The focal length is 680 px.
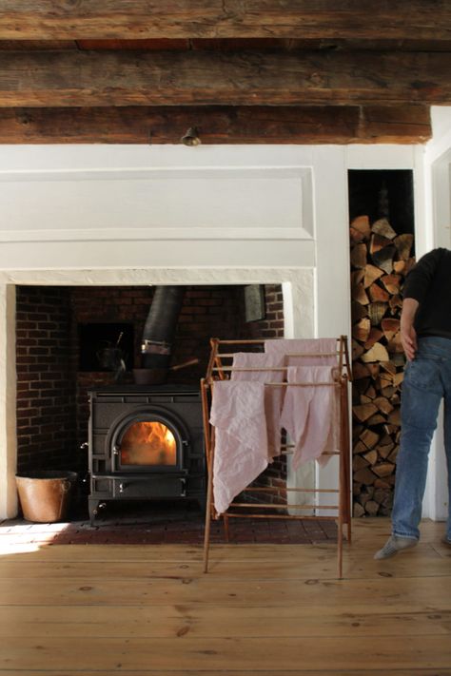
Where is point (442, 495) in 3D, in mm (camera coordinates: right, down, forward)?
(1278, 929, 3994)

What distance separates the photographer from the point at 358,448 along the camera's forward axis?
13.4ft

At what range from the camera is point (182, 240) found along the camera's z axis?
4.07 metres

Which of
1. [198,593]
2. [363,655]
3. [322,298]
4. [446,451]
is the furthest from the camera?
[322,298]

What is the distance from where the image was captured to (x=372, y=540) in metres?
3.58

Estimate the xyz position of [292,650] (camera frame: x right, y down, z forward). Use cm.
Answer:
(23, 105, 229)

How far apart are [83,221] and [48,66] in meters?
0.92

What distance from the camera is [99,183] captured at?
4.07 meters

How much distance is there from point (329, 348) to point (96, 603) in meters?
1.59

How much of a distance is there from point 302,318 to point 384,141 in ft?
3.84

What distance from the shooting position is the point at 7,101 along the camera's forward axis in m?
3.56

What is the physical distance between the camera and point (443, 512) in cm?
398

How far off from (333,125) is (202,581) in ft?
8.71

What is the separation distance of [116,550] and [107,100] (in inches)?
92.5

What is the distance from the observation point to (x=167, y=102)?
142 inches

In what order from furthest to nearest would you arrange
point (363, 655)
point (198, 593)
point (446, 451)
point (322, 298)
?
point (322, 298), point (446, 451), point (198, 593), point (363, 655)

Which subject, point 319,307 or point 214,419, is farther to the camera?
point 319,307

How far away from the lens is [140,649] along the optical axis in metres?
2.31

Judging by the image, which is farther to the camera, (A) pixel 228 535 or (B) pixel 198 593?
(A) pixel 228 535

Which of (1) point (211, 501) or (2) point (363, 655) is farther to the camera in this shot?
(1) point (211, 501)

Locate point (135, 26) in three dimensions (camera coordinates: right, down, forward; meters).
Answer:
(-0.38, -1.33, 2.90)

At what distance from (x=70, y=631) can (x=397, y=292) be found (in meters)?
2.66

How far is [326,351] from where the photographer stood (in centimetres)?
338
